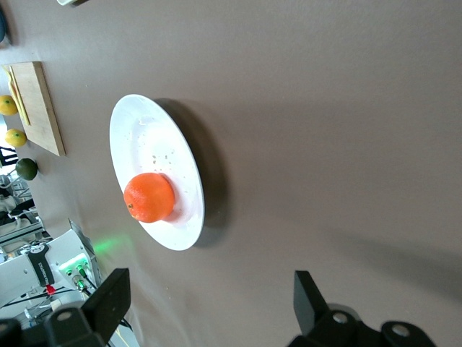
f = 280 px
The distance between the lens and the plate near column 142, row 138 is 41.6 cm.
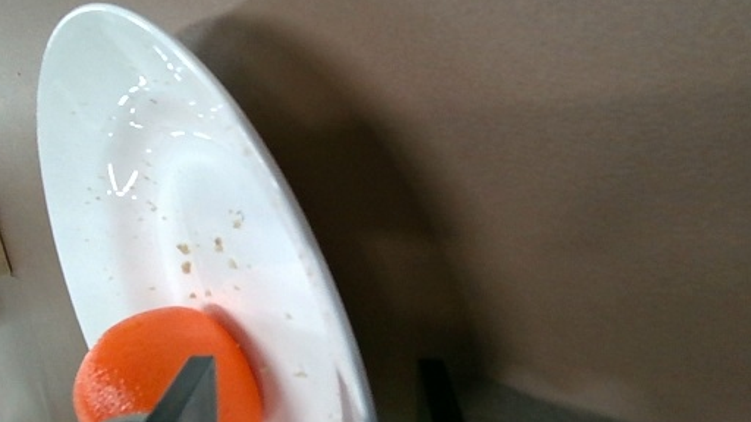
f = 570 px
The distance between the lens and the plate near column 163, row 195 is 23.9 cm.
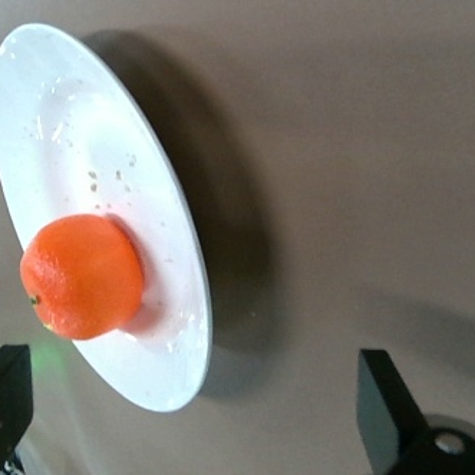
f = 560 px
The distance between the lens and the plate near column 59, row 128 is 34.7 cm.
